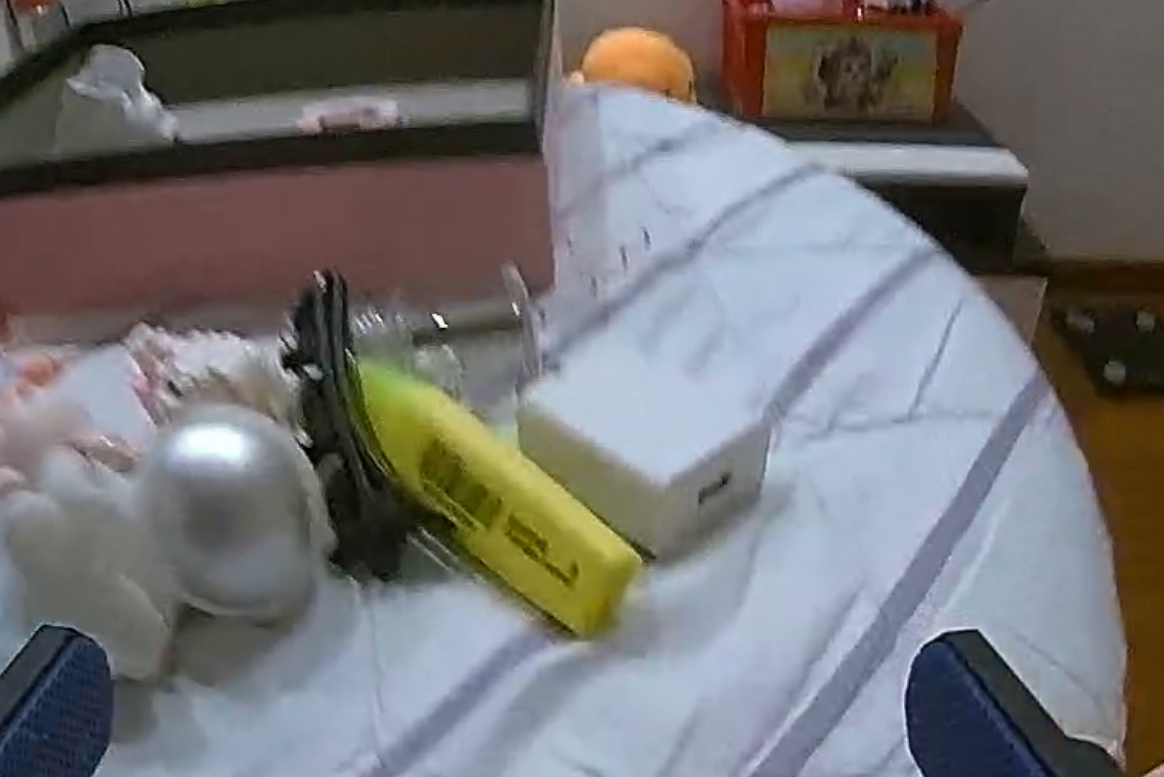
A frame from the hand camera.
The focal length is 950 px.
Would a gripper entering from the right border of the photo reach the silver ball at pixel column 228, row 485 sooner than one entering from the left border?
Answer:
no
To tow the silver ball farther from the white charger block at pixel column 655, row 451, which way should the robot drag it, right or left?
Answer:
left
